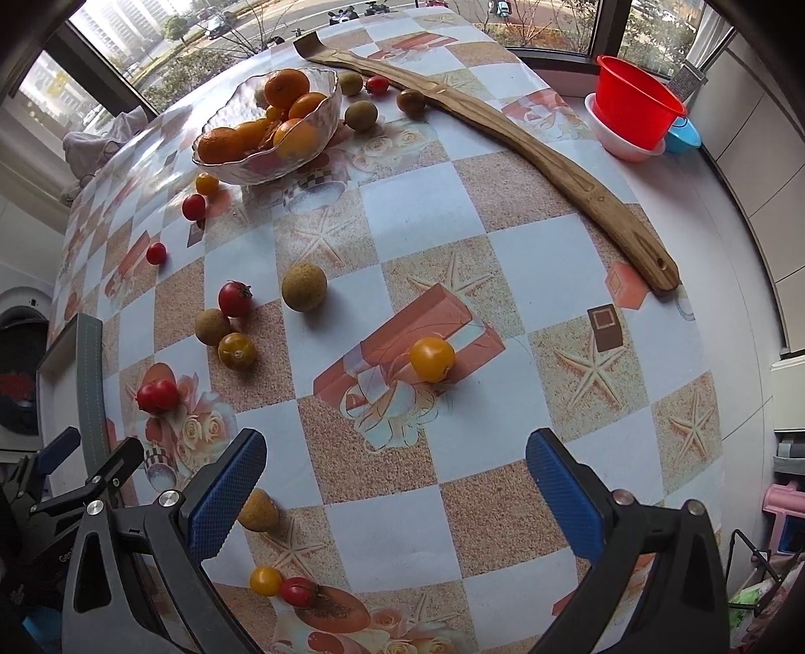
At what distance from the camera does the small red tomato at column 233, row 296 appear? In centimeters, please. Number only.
16.8
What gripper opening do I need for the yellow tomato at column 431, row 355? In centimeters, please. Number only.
2.1
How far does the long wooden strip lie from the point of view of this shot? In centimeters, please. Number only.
15.3
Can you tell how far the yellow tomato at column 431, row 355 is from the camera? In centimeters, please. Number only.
14.4
